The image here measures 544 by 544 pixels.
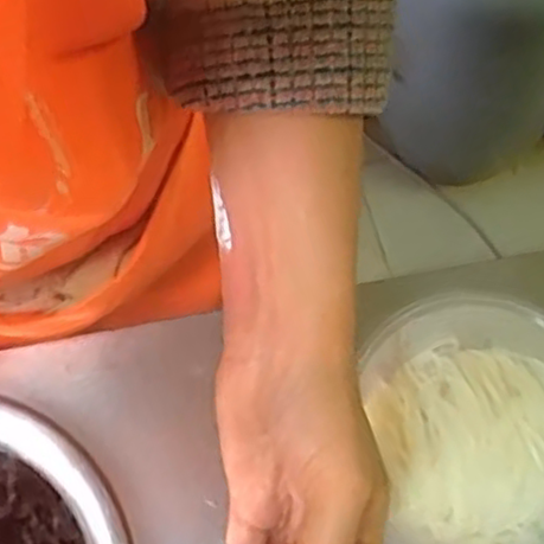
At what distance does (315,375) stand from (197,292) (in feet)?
1.142

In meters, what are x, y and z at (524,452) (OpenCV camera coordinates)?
(0.128, 0.090, 0.400)

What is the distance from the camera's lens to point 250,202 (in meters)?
0.336

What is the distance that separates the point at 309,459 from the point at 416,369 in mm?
141

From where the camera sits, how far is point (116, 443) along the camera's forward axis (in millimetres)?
488

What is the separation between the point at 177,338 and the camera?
503 millimetres

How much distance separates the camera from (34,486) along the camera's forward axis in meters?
0.504

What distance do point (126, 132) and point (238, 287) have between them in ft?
0.277

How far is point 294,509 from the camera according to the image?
1.214 ft

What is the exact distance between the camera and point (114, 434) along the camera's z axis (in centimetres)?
49.0

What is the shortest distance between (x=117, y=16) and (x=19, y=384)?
0.887ft

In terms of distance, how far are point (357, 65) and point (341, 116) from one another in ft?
0.072

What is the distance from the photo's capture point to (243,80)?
1.052 feet

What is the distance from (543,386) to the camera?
429 mm

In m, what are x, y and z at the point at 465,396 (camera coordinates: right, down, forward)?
(0.103, 0.065, 0.421)

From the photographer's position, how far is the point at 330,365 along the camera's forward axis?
12.75 inches

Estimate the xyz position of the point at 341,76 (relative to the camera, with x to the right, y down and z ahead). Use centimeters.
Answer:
(2.9, -8.0, 31.5)
